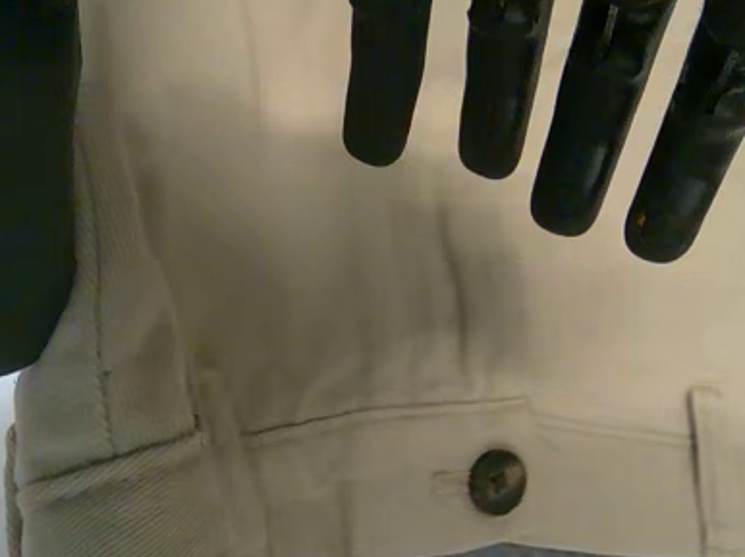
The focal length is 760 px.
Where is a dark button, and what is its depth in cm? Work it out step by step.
Position in the image: (498, 473)
Endpoints: (497, 450), (497, 515)
Span in the image = 515 - 450 = 65 px
Physical span ~ 1.7 cm
Distance from the camera = focal length * physical span / span in the image = 760 * 1.7 / 65 = 19.9 cm
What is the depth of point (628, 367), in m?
0.24
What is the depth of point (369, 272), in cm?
20.5
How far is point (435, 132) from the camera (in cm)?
23.2
